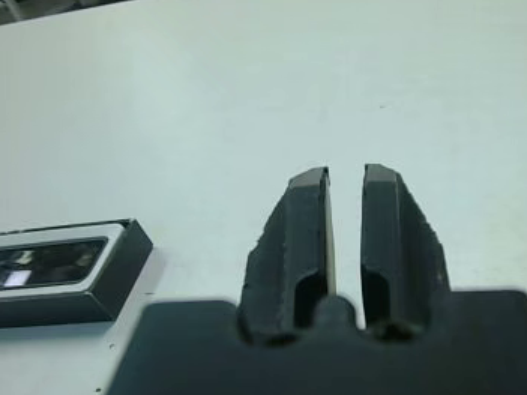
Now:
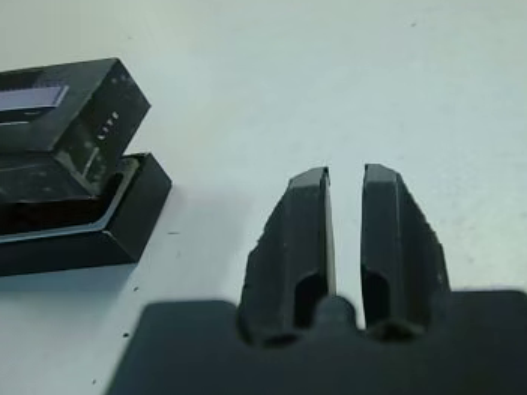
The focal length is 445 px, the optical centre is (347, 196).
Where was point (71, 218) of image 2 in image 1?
[58, 278]
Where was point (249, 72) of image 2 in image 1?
[234, 143]
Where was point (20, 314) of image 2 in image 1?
[3, 366]
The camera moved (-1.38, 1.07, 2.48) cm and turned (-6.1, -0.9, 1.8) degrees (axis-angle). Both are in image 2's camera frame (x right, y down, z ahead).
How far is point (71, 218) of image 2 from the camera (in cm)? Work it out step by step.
Same point in image 1: (58, 278)
Lens distortion: small
Without the rotation = (58, 278) rotated by (6.1, 0.9, -1.8) degrees = (74, 238)
Parallax in y = 238 - 218 = 20 px
Pixels from centre = 238 - 196 = 42 px
Depth = (focal length * move down - pixels from centre * move ahead) / parallax = (445 * 1.07 - 42 * 2.48) / 20 = (476.15 - 104.16) / 20 = 371.99 / 20 = 18.6 cm
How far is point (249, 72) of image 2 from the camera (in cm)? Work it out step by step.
Same point in image 1: (234, 143)
Lens distortion: small
Without the rotation = (234, 143) rotated by (6.1, 0.9, -1.8) degrees = (237, 98)
Parallax in y = 98 - 72 = 26 px
Pixels from centre = 98 - 196 = -98 px
Depth = (focal length * move down - pixels from centre * move ahead) / parallax = (445 * 1.07 - (-98) * 2.48) / 26 = (476.15 - (-243.04)) / 26 = 719.19 / 26 = 27.7 cm
